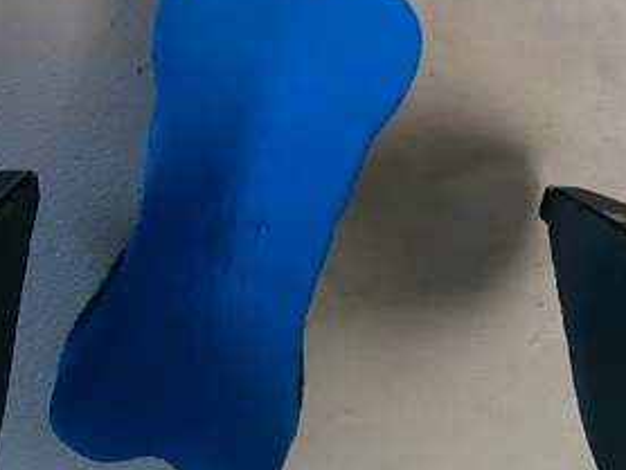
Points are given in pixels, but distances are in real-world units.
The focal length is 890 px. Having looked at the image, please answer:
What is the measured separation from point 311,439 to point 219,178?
2.20 inches

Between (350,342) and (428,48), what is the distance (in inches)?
1.94

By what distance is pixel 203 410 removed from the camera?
124 mm

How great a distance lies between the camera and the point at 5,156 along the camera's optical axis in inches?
5.39

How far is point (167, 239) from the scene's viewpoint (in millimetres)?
118

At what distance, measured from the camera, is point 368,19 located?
11.2cm

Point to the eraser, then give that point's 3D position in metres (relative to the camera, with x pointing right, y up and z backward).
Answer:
[242,219], at (-0.009, 0.002, -0.117)

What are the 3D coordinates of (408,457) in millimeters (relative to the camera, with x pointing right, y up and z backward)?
(15, -37, -154)

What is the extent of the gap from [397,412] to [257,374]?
3.7cm

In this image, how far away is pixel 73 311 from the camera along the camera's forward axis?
14.4 centimetres

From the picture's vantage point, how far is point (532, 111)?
0.467 feet

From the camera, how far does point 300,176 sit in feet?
0.382

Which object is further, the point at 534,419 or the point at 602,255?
the point at 534,419

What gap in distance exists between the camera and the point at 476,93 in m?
0.141

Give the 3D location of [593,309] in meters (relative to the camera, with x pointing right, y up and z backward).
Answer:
(0.034, -0.009, -0.114)
